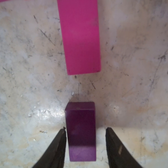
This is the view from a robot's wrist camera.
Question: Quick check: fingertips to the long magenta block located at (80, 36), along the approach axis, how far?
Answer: 2.0 cm

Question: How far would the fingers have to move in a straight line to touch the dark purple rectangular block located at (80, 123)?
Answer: 1.7 cm

